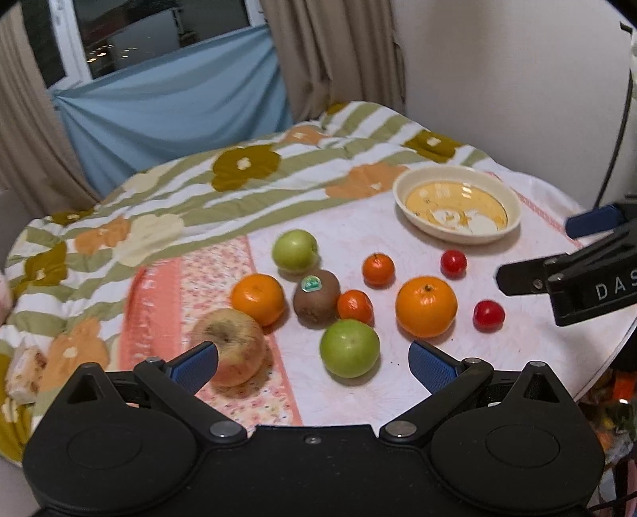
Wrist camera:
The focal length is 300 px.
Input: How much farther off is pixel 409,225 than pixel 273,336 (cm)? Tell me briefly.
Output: by 9.5 centimeters
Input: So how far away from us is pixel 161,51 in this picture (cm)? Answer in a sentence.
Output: I'd estimate 100.8 centimeters.
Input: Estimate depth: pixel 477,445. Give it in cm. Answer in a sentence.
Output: It's roughly 5.0 centimeters from the lens.
